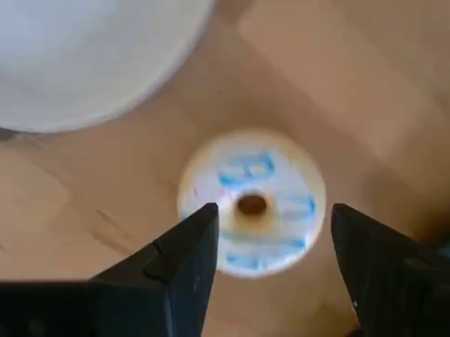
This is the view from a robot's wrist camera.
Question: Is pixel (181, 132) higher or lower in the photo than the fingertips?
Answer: Higher

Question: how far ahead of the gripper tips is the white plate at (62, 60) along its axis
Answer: 8.4 centimeters

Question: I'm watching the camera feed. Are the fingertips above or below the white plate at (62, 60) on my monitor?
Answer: Below

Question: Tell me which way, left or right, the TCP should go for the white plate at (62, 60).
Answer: Left

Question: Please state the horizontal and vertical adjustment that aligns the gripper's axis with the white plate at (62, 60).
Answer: 11.7 centimeters left / 5.2 centimeters up

